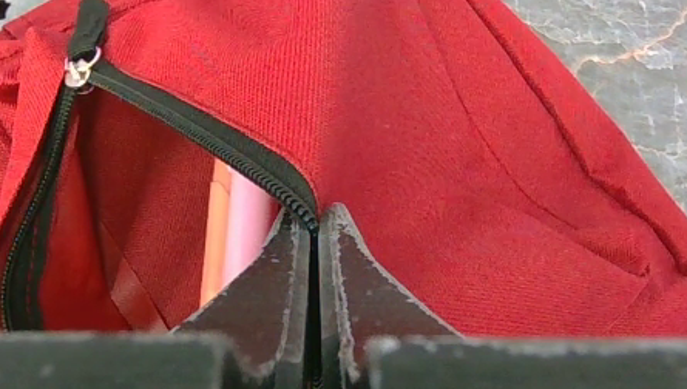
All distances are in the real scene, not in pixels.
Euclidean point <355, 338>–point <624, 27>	42.5 cm
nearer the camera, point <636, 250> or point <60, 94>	Point <60, 94>
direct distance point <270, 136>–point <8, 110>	12.4 cm
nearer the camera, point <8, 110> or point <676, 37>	Point <8, 110>
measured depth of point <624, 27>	43.9 cm
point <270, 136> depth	15.4 cm
